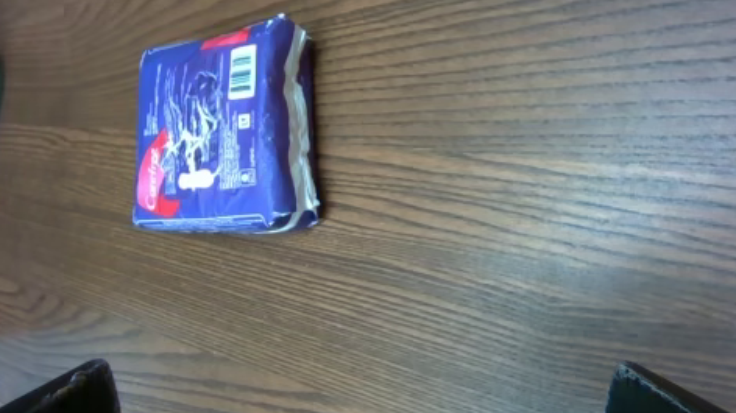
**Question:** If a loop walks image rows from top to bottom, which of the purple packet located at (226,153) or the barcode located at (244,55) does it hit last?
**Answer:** the purple packet

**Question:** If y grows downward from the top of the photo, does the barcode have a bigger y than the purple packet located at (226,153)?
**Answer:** no

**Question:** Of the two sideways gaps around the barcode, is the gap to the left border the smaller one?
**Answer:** yes

